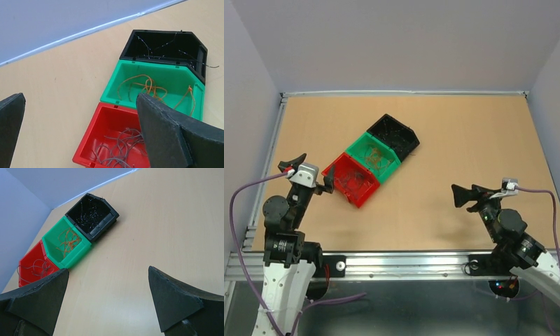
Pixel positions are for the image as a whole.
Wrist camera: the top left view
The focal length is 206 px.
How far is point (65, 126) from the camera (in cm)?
45.1
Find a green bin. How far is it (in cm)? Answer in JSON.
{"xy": [114, 84], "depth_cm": 41.5}
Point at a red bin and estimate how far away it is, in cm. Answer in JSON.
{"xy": [87, 138], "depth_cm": 33.5}
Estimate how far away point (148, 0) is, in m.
0.72
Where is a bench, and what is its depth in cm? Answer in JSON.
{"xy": [50, 102], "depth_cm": 50.8}
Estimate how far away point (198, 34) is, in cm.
56.1
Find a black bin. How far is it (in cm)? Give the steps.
Location: (129, 45)
Edge pixels: (129, 37), (205, 60)
Span in the image = sqrt((205 - 129)**2 + (60 - 37)**2) = 79 px
True span ~ 17.5 cm
Depth = focal length * true span / span in the image = 206 * 17.5 / 79 = 45.6 cm
